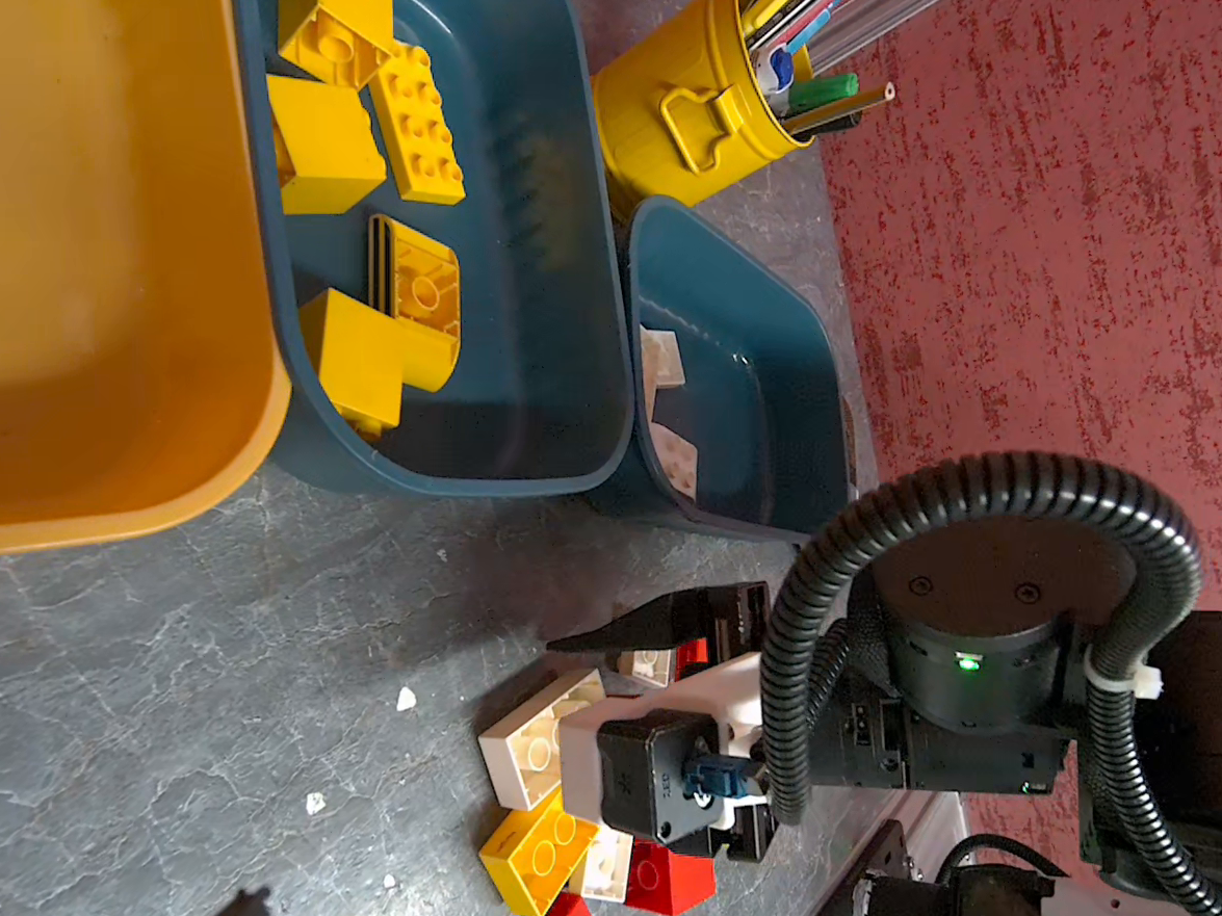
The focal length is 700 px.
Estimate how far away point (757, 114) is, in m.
0.37
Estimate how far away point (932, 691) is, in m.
0.22
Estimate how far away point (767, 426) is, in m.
0.54
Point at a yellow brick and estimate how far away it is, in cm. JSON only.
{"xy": [540, 841], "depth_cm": 30.5}
